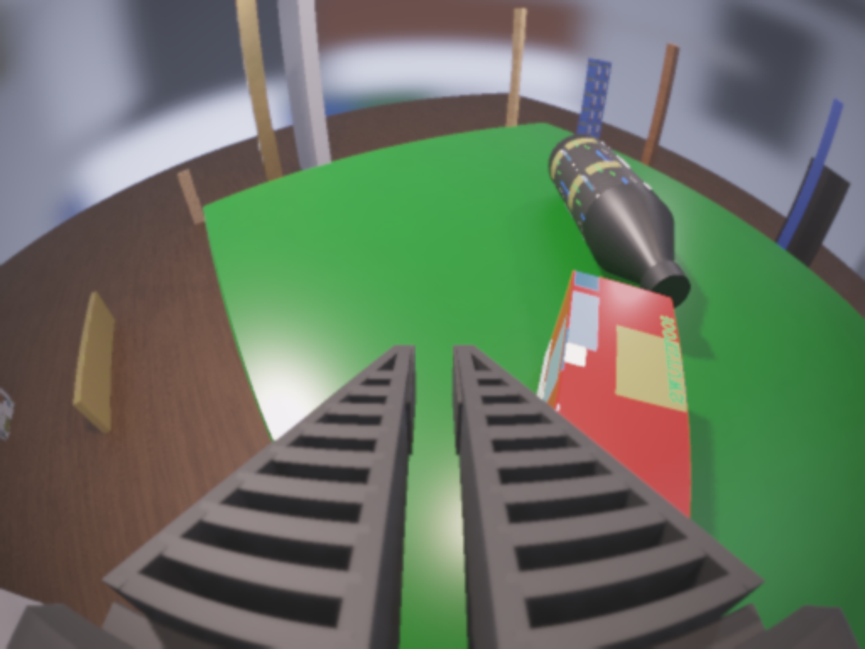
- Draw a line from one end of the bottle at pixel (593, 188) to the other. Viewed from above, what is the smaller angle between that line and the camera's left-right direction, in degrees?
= 88
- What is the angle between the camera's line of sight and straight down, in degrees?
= 44
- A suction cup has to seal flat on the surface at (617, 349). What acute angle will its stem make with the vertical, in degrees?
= 0
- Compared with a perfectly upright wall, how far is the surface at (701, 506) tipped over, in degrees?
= 90
